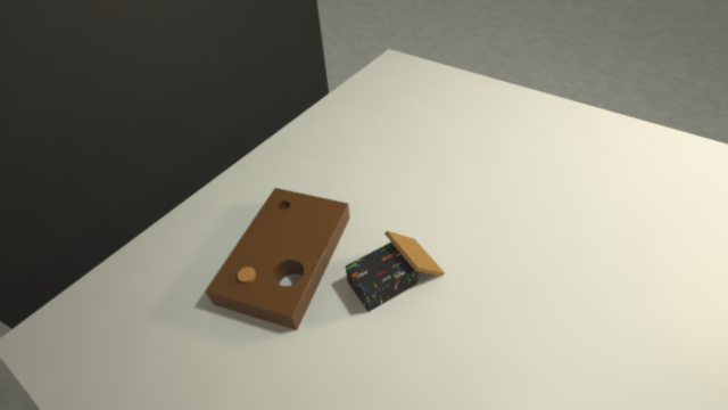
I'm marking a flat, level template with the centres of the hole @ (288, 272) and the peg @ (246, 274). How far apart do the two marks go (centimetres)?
6
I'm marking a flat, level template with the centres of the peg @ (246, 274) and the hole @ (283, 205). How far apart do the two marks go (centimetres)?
14
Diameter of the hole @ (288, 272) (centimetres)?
5
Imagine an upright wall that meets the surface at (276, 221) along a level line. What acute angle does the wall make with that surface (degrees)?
90
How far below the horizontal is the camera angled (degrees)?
47
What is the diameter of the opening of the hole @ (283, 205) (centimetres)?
2
